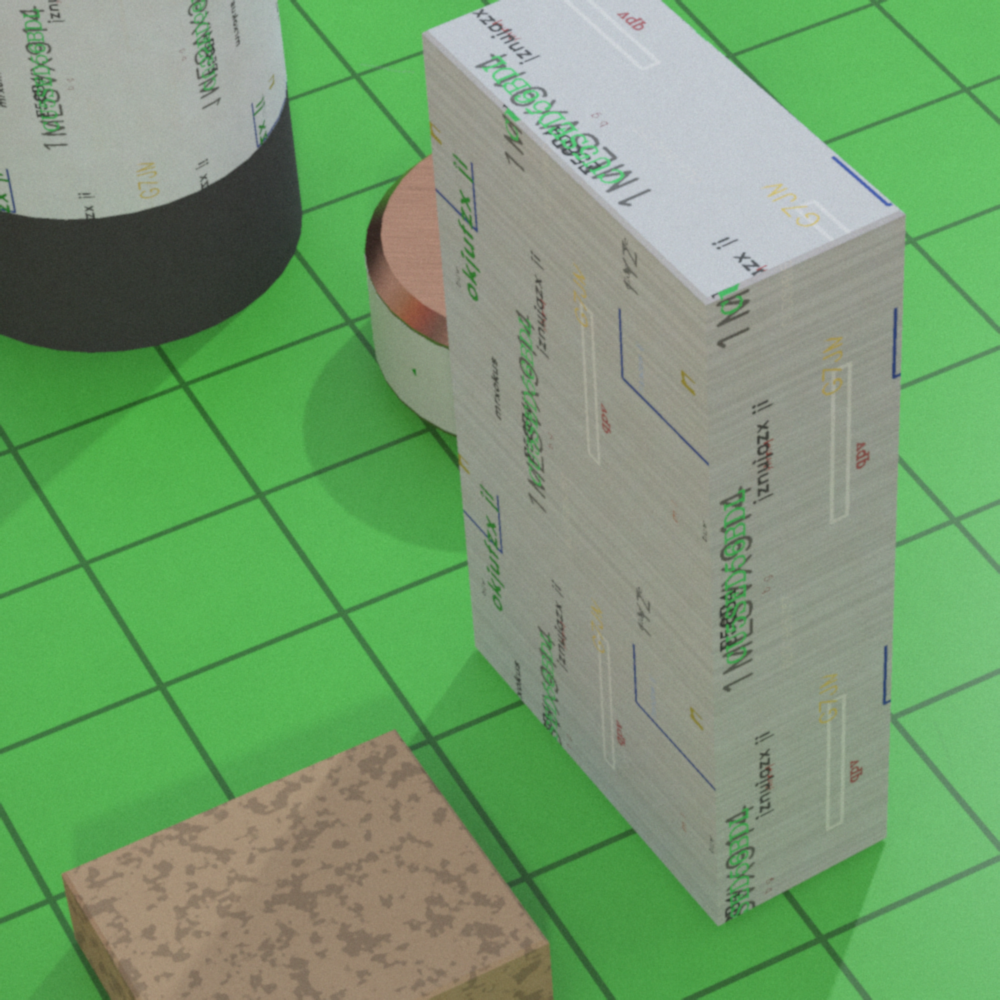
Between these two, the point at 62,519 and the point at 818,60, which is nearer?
the point at 62,519

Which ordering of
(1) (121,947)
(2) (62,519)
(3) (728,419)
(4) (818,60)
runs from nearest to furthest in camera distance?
(3) (728,419) < (1) (121,947) < (2) (62,519) < (4) (818,60)

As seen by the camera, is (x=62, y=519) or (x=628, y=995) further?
(x=62, y=519)

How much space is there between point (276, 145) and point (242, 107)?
2.3 cm

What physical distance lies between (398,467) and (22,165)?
107 mm

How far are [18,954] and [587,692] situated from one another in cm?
12.2

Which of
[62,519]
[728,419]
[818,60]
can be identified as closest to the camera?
[728,419]

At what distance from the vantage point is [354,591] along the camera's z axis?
760 mm

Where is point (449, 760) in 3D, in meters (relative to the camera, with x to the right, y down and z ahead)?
(-0.010, 0.053, 0.723)

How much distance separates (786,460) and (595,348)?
0.131 ft

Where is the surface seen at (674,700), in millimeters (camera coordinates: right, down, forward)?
(32, 37, 659)

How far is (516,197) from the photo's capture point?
2.060 ft

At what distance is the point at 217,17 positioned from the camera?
77.5 cm

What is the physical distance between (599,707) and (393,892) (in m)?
0.057

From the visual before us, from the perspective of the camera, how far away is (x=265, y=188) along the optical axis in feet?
2.680

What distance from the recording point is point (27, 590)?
766mm

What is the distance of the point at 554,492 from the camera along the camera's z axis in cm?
67.0

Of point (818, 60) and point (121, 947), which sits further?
point (818, 60)

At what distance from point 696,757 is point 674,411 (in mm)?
85

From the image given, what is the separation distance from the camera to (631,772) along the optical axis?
2.279 ft

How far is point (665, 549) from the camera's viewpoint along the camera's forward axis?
0.634 metres

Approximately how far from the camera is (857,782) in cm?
68.4

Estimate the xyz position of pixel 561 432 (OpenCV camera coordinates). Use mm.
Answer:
(11, -12, 654)
